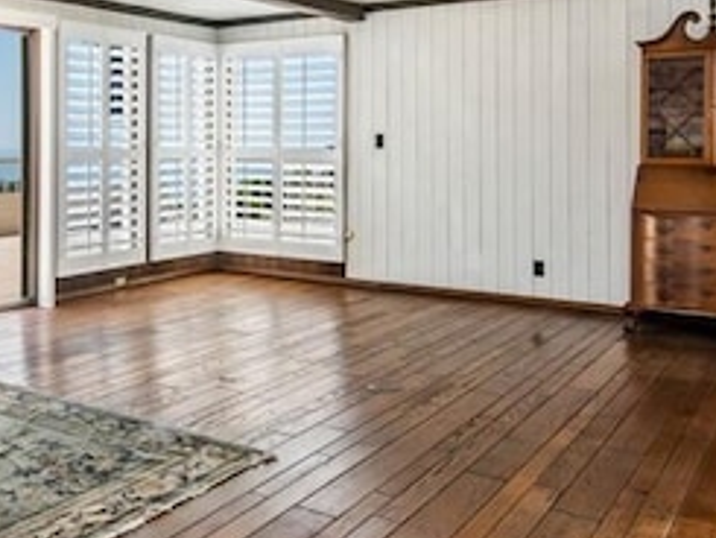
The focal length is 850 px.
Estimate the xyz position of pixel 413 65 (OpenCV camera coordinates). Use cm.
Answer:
(44, -167, 691)

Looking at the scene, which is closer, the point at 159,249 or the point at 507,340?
the point at 507,340

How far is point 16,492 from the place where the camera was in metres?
3.01

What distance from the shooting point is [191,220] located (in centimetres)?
762

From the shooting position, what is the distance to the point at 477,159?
6721mm

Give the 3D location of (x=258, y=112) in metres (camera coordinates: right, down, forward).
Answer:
(-0.93, -1.44, 7.65)

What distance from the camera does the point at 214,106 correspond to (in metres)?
7.76

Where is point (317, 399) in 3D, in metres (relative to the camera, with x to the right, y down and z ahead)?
(-0.22, 0.60, 4.23)

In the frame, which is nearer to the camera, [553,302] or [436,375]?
[436,375]

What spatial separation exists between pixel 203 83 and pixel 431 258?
262 centimetres

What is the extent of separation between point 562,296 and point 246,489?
3.90 meters

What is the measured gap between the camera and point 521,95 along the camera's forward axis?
6.47 metres

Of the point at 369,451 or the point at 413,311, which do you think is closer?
the point at 369,451

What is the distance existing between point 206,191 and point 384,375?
365cm

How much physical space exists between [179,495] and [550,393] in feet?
6.90

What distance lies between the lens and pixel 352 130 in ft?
24.0

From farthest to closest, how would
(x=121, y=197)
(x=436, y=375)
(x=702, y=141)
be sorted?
(x=121, y=197) > (x=702, y=141) > (x=436, y=375)

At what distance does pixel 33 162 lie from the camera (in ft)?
20.1

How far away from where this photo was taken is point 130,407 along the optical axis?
3.95m

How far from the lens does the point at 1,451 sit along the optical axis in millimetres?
3363

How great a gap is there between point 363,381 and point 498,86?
9.82 feet

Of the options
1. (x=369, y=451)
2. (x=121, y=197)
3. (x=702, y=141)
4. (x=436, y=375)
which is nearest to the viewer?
(x=369, y=451)

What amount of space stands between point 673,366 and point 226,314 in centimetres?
282
